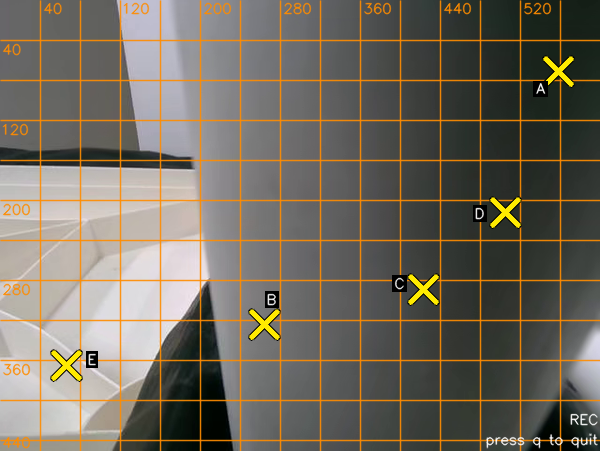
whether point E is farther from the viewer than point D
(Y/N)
Y
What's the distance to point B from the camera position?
~6.2 cm
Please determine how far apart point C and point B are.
~2.6 cm
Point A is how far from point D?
~1.8 cm
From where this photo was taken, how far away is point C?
~5.5 cm
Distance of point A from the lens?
~4.6 cm
